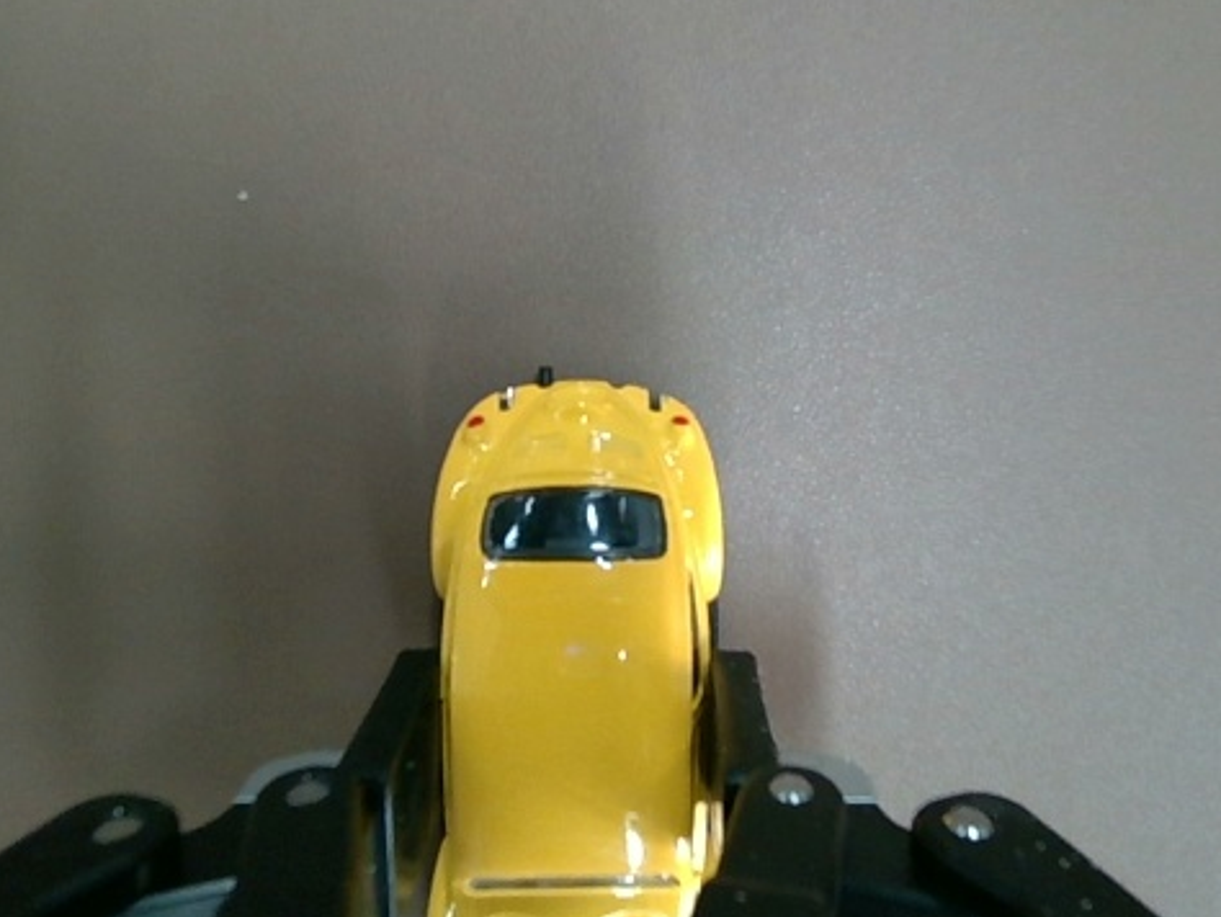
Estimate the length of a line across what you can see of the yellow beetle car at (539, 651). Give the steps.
Actual size ≈ 3.8 cm
Endpoints: (440, 651), (708, 653)
Size in pixels = √((708 - 440)² + (653 - 651)²) = 268 px
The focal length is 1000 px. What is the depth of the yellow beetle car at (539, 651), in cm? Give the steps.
Distance from the camera = focal length · actual size / size in pixels = 1000 · 3.8 / 268 = 14.2 cm
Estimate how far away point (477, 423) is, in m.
0.152
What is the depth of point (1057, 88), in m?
0.179
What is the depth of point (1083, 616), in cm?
17.3
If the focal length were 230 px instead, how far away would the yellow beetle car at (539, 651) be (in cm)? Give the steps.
Distance from the camera = focal length · actual size / size in pixels = 230 · 3.8 / 268 = 3.3 cm
